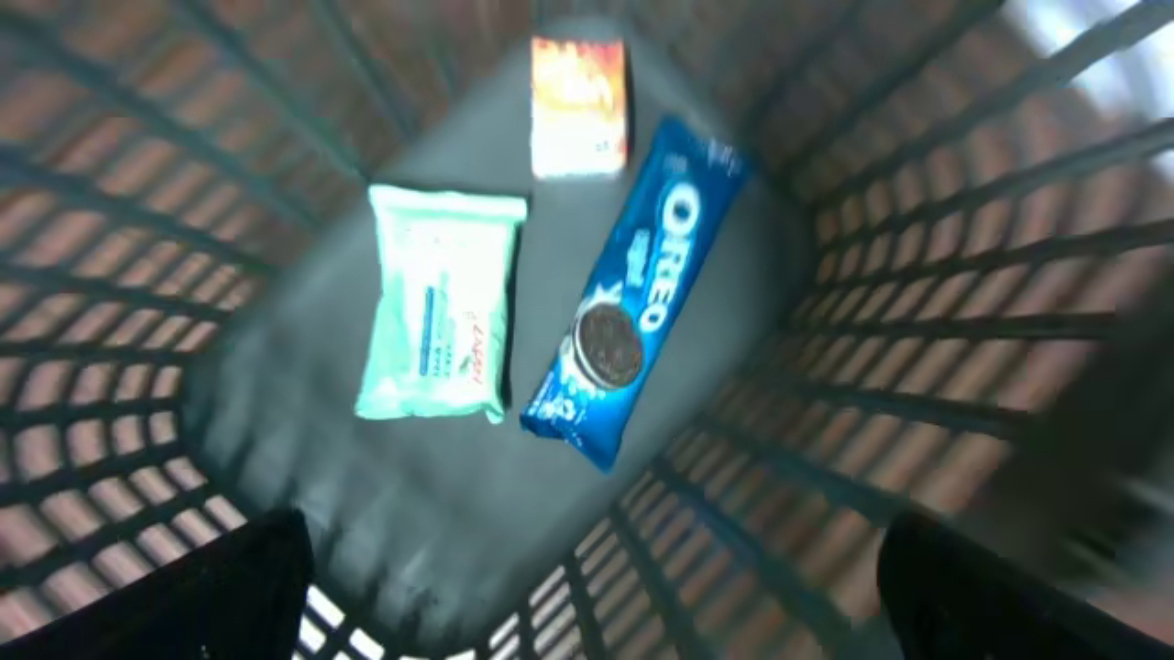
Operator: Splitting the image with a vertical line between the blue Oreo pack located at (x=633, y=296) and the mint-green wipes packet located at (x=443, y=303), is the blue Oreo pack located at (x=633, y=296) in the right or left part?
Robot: right
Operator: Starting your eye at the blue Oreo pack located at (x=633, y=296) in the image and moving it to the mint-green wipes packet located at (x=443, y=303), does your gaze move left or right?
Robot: left
